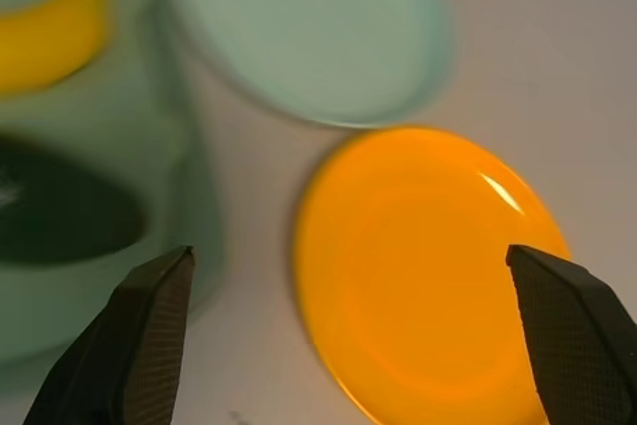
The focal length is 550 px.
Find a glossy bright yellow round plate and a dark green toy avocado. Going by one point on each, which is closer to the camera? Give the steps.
Glossy bright yellow round plate: pixel (426, 290), depth ≈ 31.9 cm
Dark green toy avocado: pixel (23, 196), depth ≈ 25.2 cm
Depths: 25.2 < 31.9
Closer: dark green toy avocado
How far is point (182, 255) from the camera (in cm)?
12.0
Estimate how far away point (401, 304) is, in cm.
31.0
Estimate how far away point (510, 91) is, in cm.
40.0
